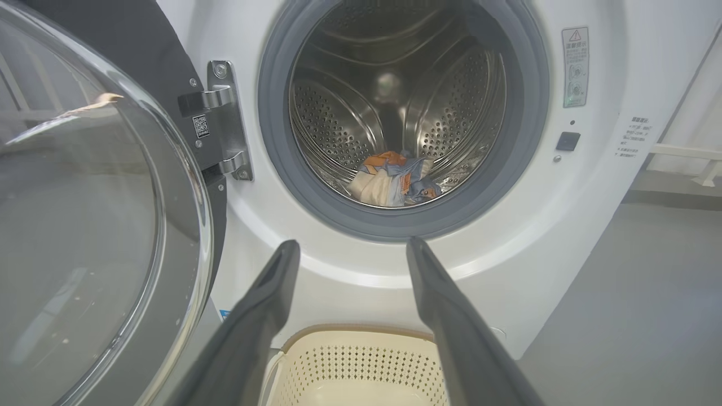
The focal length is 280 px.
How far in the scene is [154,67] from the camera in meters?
0.22

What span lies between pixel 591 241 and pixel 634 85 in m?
0.21

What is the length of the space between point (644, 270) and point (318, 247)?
998mm

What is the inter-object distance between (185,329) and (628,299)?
98.0 centimetres

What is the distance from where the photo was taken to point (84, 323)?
0.21 metres

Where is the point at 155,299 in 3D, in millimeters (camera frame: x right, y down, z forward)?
(-179, 91, 240)

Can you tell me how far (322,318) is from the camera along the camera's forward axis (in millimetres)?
472

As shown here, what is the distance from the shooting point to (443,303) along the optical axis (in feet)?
0.25

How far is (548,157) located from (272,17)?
34.9 cm

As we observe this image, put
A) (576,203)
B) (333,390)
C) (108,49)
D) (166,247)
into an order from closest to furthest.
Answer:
1. (108,49)
2. (166,247)
3. (576,203)
4. (333,390)

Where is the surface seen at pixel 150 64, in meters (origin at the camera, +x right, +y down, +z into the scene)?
(-0.165, -0.105, 0.215)

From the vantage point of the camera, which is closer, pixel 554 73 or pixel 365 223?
pixel 554 73

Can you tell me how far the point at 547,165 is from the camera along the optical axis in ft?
1.12

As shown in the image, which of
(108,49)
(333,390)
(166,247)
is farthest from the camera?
(333,390)

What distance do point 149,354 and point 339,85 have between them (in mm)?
565

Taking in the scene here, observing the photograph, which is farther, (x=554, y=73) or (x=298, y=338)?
(x=298, y=338)

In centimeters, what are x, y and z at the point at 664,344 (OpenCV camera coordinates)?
(68.8, 33.4, 58.1)

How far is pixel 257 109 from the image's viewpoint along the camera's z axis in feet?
1.05

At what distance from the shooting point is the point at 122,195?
22.7 centimetres

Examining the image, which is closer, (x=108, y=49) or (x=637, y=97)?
(x=108, y=49)

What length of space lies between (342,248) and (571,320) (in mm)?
606

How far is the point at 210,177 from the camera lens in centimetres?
30.0

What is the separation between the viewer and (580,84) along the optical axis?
0.29m
